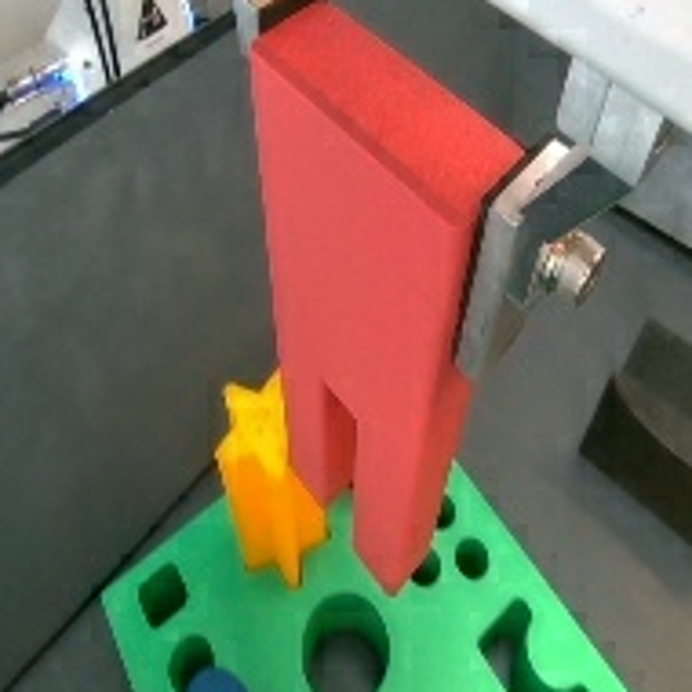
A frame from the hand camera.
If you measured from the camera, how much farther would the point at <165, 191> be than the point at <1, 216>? about 60 mm
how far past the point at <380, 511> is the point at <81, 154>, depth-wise about 204 mm
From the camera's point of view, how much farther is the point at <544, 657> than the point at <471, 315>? about 207 mm
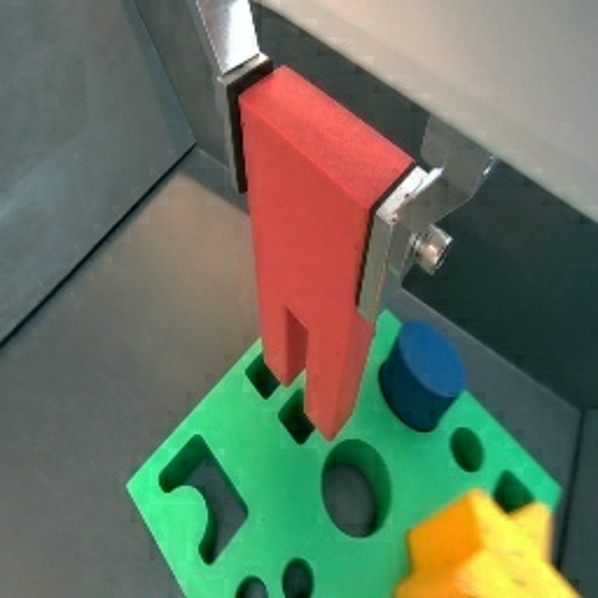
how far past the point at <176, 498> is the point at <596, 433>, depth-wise about 70 mm
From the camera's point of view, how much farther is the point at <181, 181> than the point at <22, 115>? about 88 mm
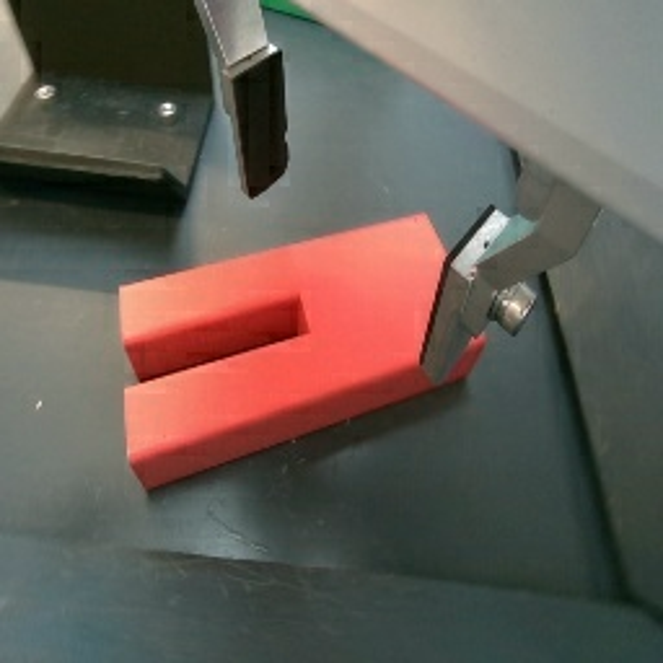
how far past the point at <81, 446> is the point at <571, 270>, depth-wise about 44 mm
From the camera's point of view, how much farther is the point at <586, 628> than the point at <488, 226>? about 20 mm
